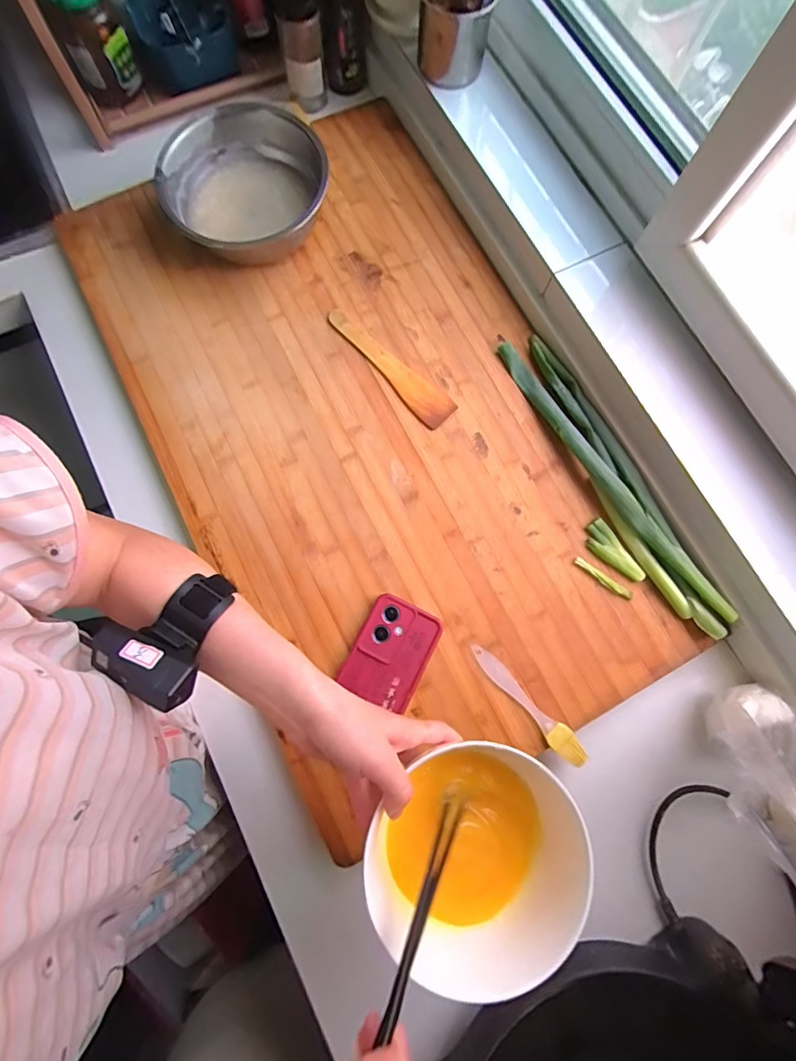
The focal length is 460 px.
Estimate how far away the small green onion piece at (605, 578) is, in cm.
51.6
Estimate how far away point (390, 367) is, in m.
0.556
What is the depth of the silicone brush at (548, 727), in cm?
48.0
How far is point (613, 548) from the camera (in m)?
0.516
